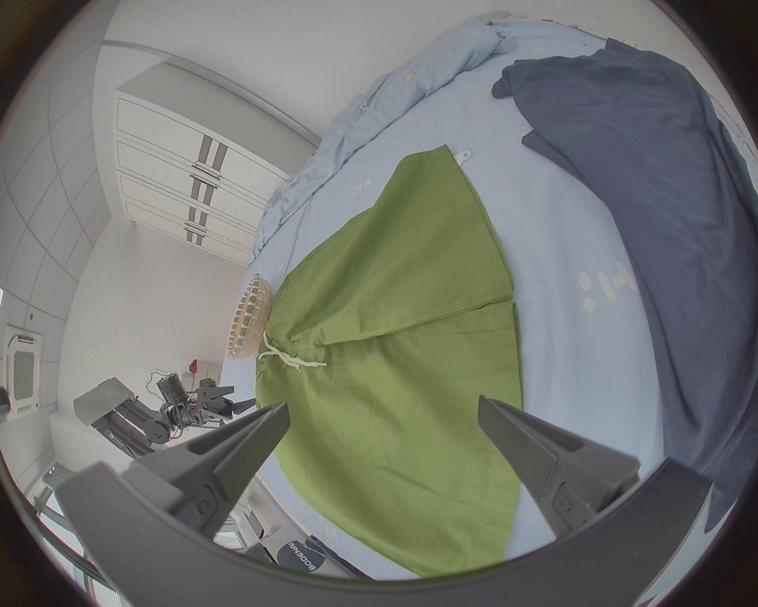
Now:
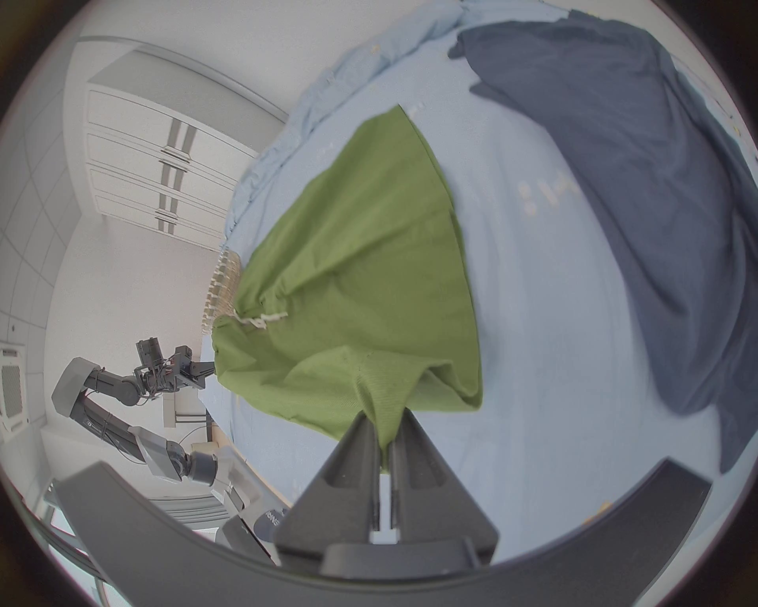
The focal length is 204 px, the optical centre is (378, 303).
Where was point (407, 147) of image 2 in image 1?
[458, 205]
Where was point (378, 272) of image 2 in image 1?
[429, 350]
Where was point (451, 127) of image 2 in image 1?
[506, 186]
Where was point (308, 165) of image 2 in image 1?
[343, 200]
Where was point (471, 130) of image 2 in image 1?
[528, 194]
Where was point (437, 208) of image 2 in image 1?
[497, 295]
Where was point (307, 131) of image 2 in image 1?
[341, 160]
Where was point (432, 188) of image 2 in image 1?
[492, 267]
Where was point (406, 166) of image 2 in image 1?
[458, 229]
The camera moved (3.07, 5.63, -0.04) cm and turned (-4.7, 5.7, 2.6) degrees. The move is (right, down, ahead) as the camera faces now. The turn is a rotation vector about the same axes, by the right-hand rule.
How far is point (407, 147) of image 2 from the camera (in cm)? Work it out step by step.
In image 1: (458, 205)
Lens distortion: too large to triangulate
Estimated depth ~ 21.5 cm
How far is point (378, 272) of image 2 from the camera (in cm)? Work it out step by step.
In image 1: (429, 350)
Lens distortion: small
Without the rotation = (429, 350) rotated by (4.7, -5.7, -2.6) degrees = (409, 330)
Parallax in y = 330 - 272 = 58 px
Pixels from centre = 330 - 303 = 27 px
Depth = (focal length * move down - pixels from centre * move ahead) / parallax = (204 * 5.63 - 27 * (-0.04)) / 58 = (1148.52 - (-1.08)) / 58 = 1149.6 / 58 = 19.8 cm
